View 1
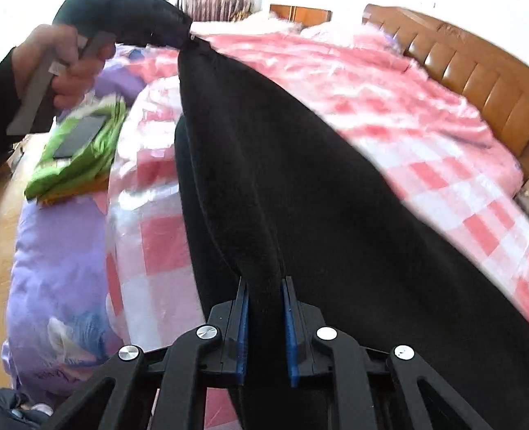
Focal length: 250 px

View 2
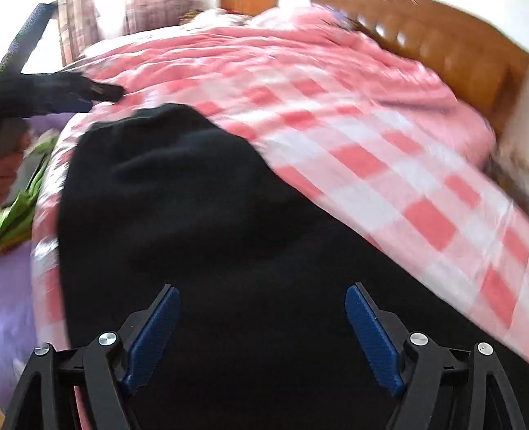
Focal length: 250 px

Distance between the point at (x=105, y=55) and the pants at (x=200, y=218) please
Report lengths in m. Roughly 1.014 m.
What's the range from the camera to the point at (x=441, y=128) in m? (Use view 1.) I'd estimate 0.704 m.
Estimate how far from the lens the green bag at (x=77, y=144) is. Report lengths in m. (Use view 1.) The camera is 0.375 m from the green bag at (x=77, y=144).
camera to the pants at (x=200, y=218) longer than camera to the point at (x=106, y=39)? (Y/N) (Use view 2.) N
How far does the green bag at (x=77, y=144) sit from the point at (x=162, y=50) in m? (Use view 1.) Best guess: 0.474 m.
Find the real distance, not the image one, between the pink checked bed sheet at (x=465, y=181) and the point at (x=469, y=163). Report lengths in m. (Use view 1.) About 0.089 m, straight-line.
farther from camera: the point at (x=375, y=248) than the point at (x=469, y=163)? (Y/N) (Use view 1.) N
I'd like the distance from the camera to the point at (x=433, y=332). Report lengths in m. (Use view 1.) Looks like 0.123 m.
